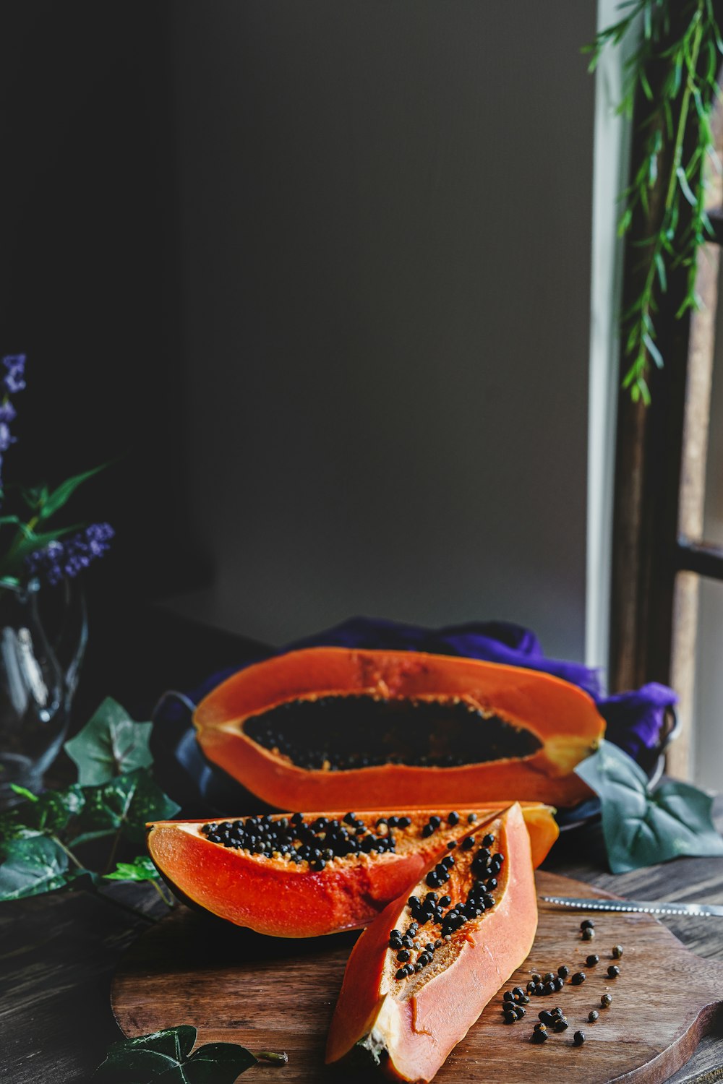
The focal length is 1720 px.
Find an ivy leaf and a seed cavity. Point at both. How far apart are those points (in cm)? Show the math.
Ivy leaf: pixel (123, 808), depth ≈ 107.3 cm
Seed cavity: pixel (387, 733), depth ≈ 116.1 cm
Gap across the image ≈ 17.0 cm
Depth gap = 116.1 - 107.3 = 8.8 cm
Distance = sqrt(gap across the image^2 + depth gap^2) = sqrt(17.0^2 + 8.8^2) = 19.1 cm
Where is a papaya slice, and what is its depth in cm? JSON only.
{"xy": [399, 732], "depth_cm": 116.1}
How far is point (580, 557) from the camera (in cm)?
131.9
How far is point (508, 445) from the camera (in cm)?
136.0
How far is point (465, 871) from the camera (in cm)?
98.8
